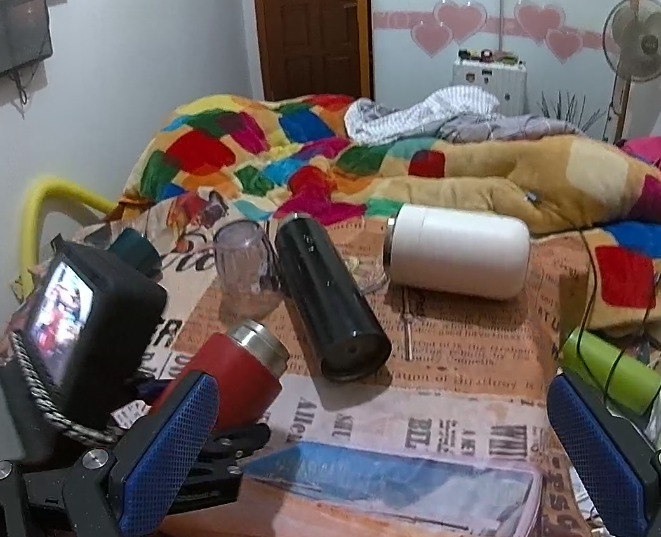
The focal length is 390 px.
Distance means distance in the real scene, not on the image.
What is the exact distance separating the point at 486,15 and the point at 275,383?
217.2cm

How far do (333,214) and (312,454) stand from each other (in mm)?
511

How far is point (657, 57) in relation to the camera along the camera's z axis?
42.04 inches

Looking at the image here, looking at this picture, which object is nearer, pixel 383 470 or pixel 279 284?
pixel 383 470

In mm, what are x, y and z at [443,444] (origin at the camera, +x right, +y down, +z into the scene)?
(85, 138, 274)

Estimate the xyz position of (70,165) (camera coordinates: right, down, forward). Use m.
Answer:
(-1.094, -0.415, 1.328)

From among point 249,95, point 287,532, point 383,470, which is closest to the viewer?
point 287,532

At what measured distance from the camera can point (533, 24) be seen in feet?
5.22

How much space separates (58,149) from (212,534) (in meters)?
1.57

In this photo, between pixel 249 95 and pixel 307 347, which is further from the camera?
pixel 249 95

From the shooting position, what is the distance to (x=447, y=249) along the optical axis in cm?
35.5

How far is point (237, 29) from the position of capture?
8.124 ft

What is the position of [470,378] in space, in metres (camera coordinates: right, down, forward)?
(0.120, 0.097, 0.317)

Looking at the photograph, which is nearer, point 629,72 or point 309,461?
point 309,461

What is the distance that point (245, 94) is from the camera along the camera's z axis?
2775 mm

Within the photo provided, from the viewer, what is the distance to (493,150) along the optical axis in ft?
2.33

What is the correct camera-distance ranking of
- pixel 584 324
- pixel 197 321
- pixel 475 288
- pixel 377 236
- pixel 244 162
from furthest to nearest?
1. pixel 244 162
2. pixel 377 236
3. pixel 584 324
4. pixel 197 321
5. pixel 475 288

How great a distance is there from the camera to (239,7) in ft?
7.95

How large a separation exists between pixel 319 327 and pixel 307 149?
0.75 m

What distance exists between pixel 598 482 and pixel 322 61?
298.7 centimetres

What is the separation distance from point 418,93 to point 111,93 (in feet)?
5.34

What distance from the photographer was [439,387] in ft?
1.04

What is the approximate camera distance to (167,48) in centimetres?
180.4
